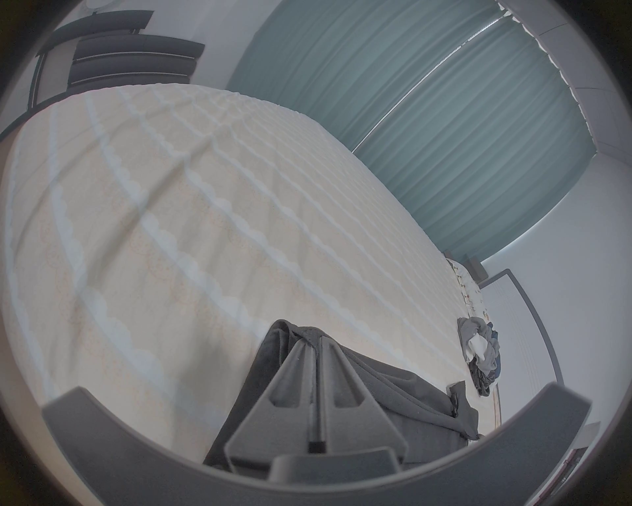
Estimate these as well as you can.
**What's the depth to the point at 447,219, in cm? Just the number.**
134.6

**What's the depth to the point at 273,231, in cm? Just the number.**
20.7

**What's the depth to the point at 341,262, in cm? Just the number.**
25.9

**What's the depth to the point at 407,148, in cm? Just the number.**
117.3

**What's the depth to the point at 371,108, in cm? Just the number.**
110.0

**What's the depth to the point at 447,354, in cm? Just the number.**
32.9

